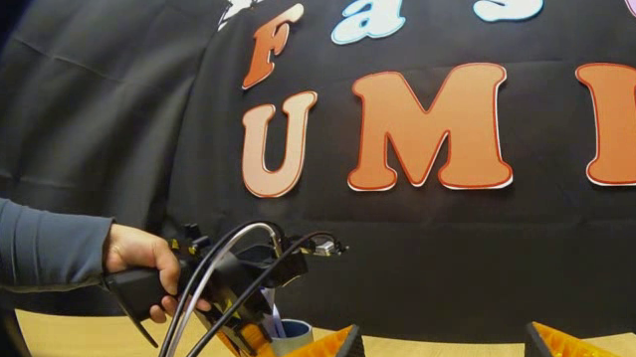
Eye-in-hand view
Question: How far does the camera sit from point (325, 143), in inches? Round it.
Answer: 32 in

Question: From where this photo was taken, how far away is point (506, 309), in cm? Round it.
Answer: 49 cm

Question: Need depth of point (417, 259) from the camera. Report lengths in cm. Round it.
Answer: 62 cm

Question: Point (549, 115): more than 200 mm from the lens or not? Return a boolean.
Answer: true

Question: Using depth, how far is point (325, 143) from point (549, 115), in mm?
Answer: 533 mm

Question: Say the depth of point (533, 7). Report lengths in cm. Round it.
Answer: 53 cm

